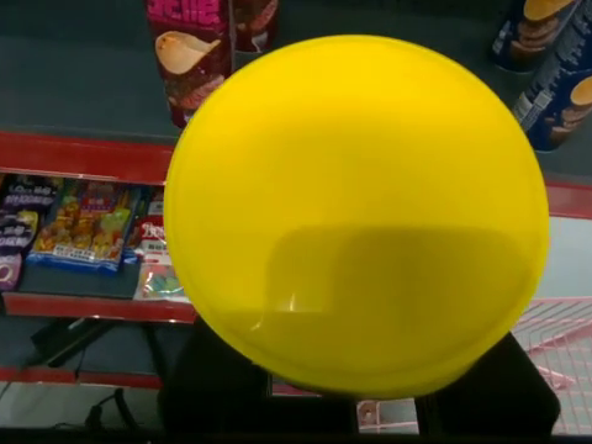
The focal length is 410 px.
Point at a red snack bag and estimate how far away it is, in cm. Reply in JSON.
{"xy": [188, 22], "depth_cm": 30.3}
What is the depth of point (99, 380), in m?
1.059
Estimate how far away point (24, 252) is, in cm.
75.4
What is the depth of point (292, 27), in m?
0.534
